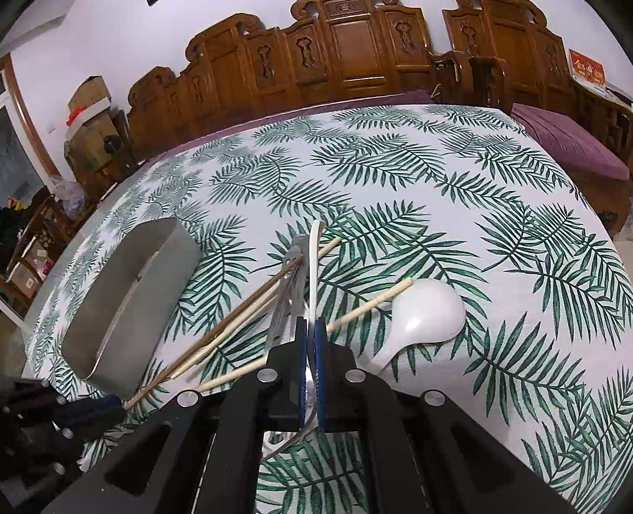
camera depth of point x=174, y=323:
22.2cm.
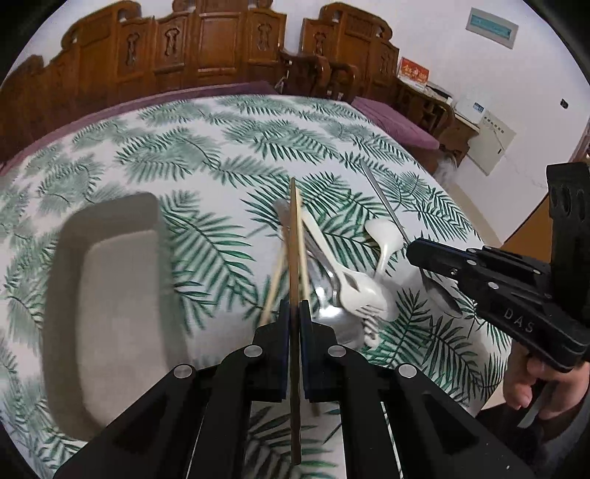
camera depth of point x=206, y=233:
22.8cm.
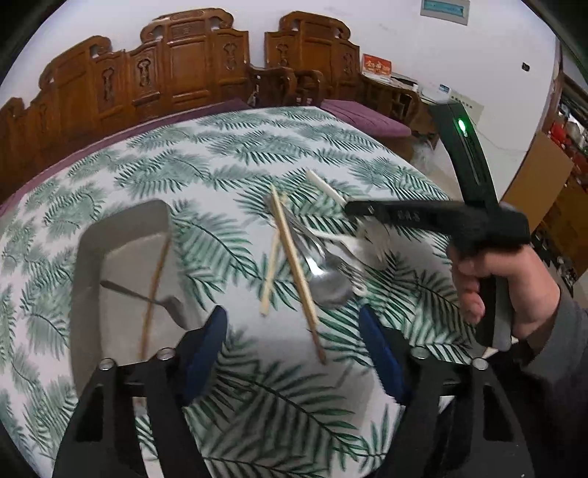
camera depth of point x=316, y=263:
25.0cm.
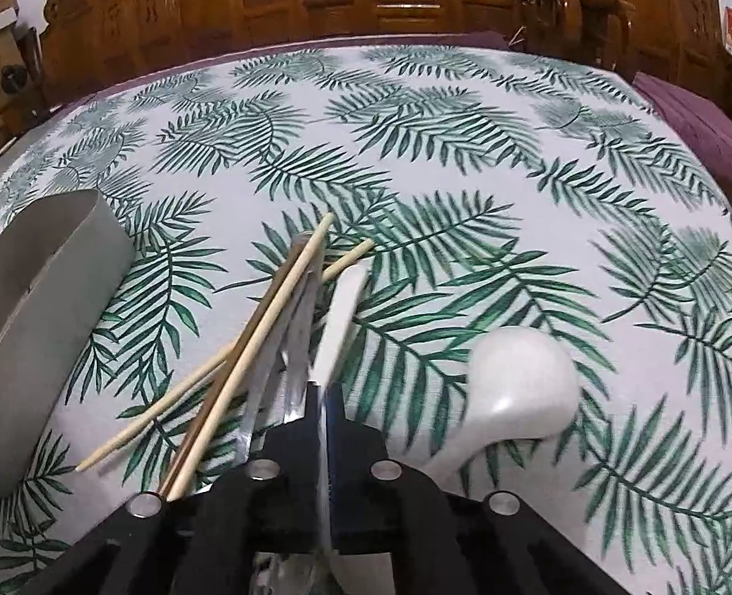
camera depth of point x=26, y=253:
21.6cm.
